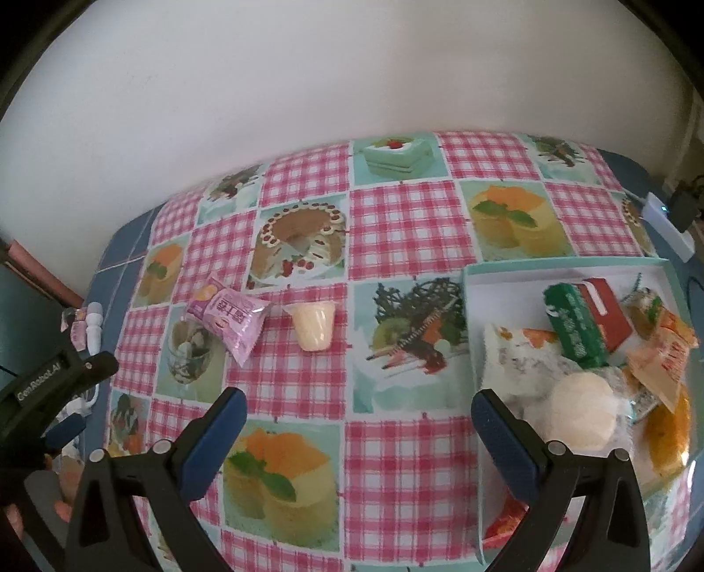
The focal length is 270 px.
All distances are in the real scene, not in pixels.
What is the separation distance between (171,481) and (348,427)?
0.156m

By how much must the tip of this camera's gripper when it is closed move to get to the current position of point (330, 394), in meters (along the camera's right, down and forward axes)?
(-0.022, 0.031, 0.078)

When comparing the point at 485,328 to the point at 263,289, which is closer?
the point at 485,328

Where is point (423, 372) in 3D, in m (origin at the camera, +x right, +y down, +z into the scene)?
(0.051, 0.047, 0.199)

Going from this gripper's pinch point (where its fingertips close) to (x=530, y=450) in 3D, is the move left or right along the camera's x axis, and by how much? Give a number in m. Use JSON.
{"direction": "right", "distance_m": 0.051}

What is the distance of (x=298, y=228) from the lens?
0.949 ft

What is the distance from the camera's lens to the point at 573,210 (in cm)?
22.4

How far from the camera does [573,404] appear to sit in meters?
0.111

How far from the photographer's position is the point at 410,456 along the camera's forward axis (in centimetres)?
17.4

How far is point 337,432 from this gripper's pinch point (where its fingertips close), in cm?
8.7

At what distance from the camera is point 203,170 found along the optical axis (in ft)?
1.260

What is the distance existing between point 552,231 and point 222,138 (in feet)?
1.567

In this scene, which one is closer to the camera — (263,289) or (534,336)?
(534,336)

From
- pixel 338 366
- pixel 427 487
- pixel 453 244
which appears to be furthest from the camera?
pixel 453 244

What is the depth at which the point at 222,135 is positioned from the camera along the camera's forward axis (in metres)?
0.328

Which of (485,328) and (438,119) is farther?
(438,119)

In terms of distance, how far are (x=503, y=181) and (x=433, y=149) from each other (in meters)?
0.096

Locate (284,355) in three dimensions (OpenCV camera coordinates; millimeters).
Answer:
(-63, 40, 230)

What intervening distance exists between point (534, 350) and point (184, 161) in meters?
0.564

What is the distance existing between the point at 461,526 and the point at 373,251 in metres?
0.251

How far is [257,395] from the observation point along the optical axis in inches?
8.63

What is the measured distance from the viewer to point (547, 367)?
155 mm

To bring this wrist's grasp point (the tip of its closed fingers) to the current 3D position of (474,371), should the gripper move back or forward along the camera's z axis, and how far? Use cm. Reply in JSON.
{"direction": "forward", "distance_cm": 3.7}

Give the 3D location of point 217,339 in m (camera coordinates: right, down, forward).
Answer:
(-0.145, 0.031, 0.254)

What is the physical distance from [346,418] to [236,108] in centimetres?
42.8

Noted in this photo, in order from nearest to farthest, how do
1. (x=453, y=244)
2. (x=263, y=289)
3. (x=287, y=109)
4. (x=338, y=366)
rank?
(x=338, y=366) → (x=453, y=244) → (x=263, y=289) → (x=287, y=109)

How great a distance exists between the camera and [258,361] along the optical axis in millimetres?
233
